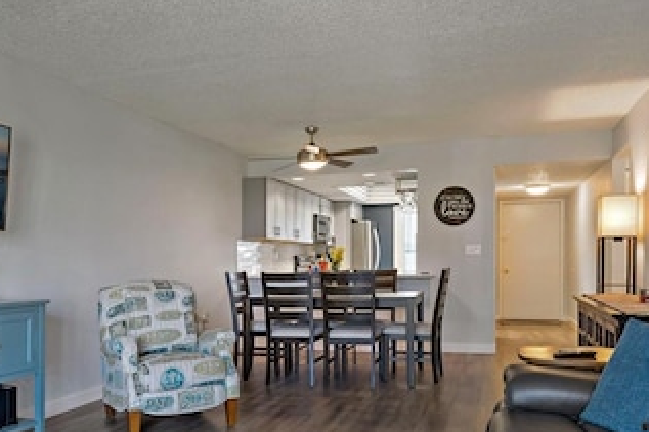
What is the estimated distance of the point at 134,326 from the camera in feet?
13.0

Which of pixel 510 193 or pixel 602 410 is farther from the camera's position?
pixel 510 193

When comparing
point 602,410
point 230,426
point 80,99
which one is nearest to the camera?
point 602,410

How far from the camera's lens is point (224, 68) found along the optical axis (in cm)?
446

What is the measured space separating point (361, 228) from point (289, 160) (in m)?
3.86

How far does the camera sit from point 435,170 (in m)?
7.39

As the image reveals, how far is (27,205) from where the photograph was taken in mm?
4153

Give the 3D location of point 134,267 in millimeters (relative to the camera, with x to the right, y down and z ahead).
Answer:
(-1653, 452, 5290)

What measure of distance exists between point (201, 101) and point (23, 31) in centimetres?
177

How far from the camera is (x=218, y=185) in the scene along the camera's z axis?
23.3 feet

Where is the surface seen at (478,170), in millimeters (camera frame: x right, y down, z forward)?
(1729, -485, 7238)

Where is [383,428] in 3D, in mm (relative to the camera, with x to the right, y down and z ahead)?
(371, 1351, 3838)

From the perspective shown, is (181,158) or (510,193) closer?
(181,158)

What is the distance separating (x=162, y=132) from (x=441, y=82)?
8.68 ft

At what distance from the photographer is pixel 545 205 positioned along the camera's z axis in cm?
1072

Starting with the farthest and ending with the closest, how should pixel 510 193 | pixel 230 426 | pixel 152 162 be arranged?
pixel 510 193, pixel 152 162, pixel 230 426

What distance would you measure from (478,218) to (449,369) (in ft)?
6.45

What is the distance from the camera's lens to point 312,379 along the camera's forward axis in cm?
520

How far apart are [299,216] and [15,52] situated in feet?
17.6

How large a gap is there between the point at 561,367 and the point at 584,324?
3.46 meters

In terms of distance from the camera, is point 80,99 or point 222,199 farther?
point 222,199

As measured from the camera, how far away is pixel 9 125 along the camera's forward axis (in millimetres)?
4026

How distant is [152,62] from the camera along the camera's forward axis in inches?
168
